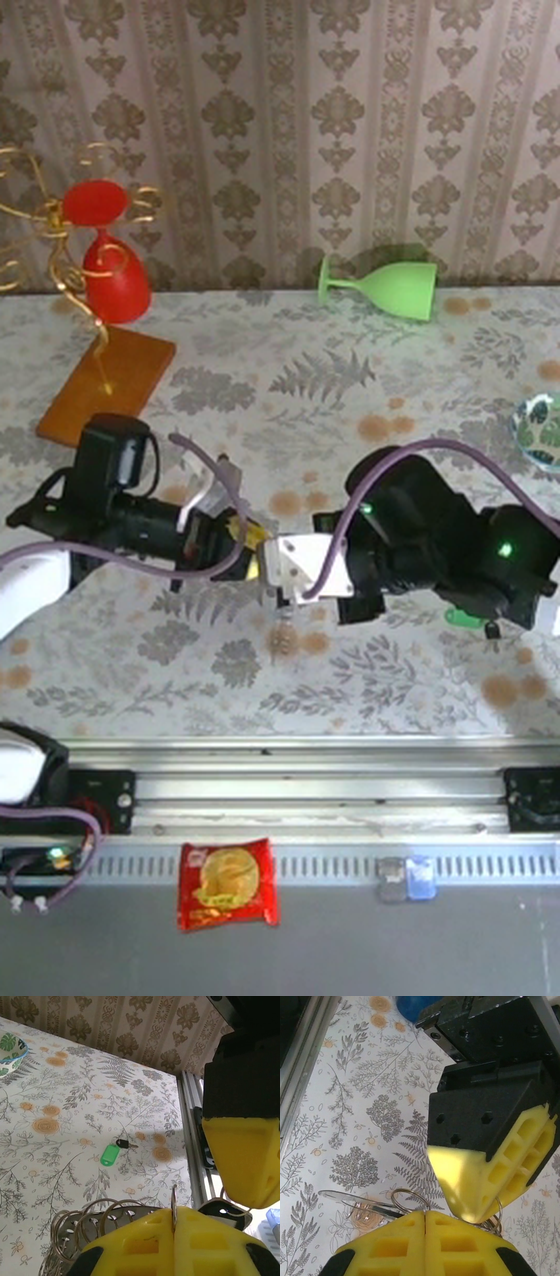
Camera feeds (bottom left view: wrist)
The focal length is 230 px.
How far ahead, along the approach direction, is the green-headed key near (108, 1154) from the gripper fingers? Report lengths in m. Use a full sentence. Ignoring sideways offset, the green-headed key near (108, 1154) is ahead of the fingertips along the gripper's axis by 0.251 m.
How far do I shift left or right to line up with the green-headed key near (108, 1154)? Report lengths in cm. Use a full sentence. The sideways correction needed to align the end effector with the green-headed key near (108, 1154) is 10.3 cm left.
